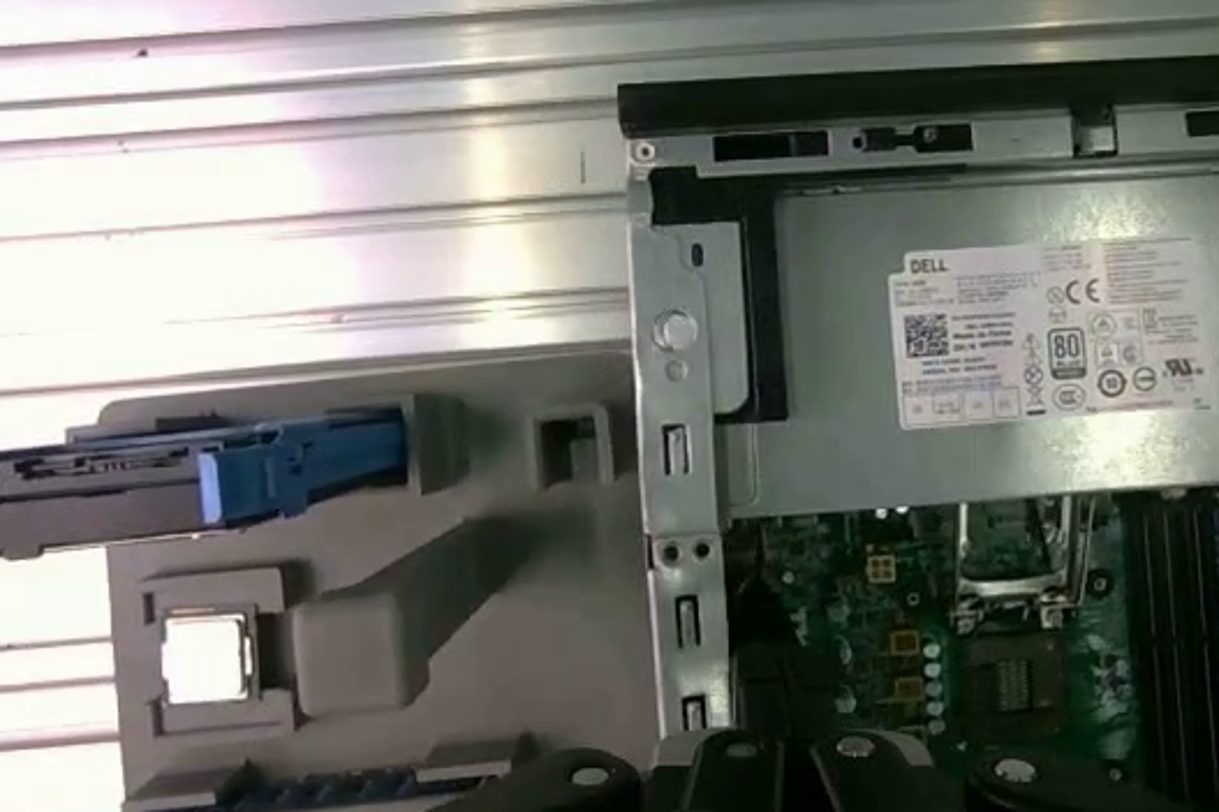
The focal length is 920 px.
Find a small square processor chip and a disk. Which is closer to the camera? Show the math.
Small square processor chip: at (211, 660), depth ≈ 34.9 cm
Disk: at (244, 466), depth ≈ 21.7 cm
Depths: 21.7 < 34.9
Closer to the camera: disk
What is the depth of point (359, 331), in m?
0.377
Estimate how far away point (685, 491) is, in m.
0.205
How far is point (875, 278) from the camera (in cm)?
22.1
